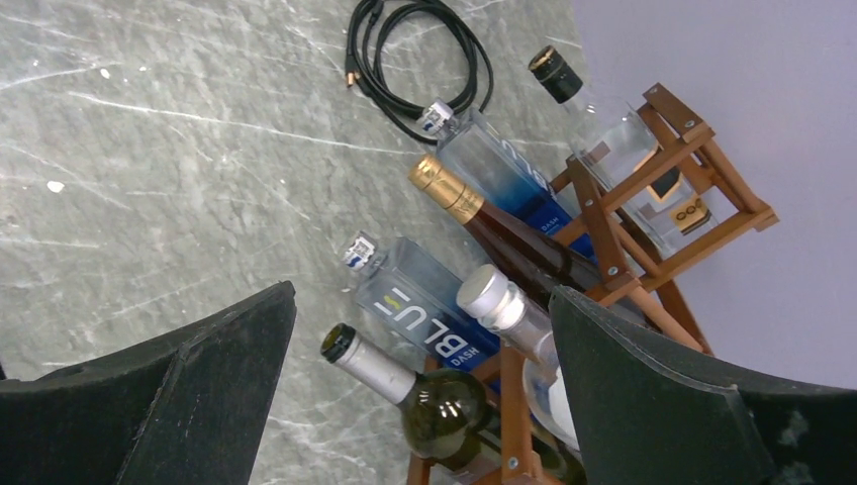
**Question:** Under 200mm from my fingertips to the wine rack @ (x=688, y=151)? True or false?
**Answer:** false

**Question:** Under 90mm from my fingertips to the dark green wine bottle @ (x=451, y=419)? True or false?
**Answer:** false

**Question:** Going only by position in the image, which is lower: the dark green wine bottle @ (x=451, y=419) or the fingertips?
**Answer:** the dark green wine bottle @ (x=451, y=419)

